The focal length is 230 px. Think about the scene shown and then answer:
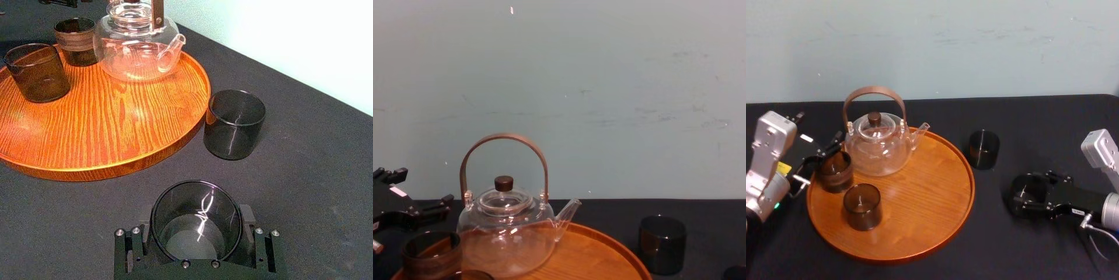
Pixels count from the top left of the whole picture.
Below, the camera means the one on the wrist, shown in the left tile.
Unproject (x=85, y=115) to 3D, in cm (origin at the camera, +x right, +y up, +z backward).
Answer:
(-13.9, 3.9, -31.3)

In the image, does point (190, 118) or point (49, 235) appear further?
point (190, 118)

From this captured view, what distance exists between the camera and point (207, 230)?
0.643 feet

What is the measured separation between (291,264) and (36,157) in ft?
0.93

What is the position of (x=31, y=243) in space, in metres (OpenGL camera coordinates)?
(-0.138, -0.088, -0.200)

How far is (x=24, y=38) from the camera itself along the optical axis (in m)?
0.48

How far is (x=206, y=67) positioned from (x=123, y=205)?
301mm

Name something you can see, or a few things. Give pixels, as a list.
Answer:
- glass (198, 233)

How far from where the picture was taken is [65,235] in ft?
0.67

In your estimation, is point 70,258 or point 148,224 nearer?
point 148,224

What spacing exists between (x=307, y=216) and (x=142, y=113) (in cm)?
23.4

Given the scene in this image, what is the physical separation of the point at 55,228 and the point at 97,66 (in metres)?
0.29

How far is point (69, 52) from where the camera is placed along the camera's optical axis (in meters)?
0.38

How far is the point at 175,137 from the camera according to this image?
0.951ft

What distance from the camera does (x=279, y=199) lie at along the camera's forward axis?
24.0cm

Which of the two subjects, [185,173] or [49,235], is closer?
[49,235]

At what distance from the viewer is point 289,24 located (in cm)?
38.3

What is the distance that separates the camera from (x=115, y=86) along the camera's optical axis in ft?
1.19
